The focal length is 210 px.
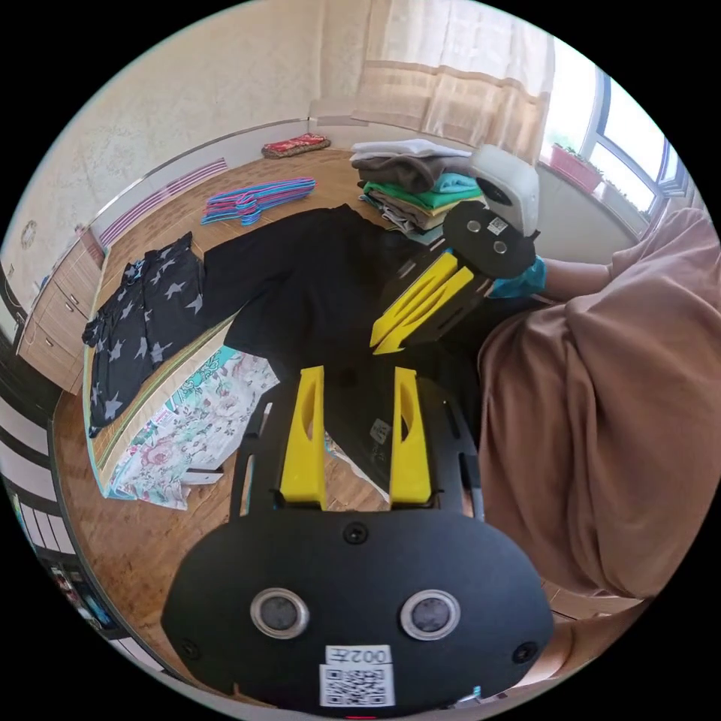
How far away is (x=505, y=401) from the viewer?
20.9 centimetres

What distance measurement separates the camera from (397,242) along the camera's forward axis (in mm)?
474

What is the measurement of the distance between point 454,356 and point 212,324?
49.8cm

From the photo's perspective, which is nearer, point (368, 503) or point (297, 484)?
point (297, 484)

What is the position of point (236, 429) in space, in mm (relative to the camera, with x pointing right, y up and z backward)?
(-414, -200, -593)

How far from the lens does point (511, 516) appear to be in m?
0.15

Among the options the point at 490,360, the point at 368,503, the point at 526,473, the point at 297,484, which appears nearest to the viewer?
the point at 297,484

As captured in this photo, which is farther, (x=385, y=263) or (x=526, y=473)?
(x=385, y=263)

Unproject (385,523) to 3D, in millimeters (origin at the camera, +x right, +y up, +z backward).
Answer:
(6, -42, -48)

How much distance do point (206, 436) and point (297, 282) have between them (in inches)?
19.46

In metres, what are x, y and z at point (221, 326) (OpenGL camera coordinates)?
(-0.325, 0.091, -0.411)

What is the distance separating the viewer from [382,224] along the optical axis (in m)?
0.63

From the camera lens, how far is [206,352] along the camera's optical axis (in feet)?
1.26

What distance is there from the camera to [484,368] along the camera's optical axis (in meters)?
0.25

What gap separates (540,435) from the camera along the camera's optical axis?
6.39 inches

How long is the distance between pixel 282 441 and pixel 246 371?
50.1 centimetres

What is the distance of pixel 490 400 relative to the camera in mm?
227

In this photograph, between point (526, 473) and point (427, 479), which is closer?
point (427, 479)

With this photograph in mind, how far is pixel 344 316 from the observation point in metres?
0.36

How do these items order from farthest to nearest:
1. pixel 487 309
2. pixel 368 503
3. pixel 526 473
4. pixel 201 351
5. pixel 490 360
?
pixel 368 503 > pixel 201 351 > pixel 487 309 > pixel 490 360 > pixel 526 473

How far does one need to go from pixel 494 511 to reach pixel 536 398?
129 mm

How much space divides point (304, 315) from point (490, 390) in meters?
0.32

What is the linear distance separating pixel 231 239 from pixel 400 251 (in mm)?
549
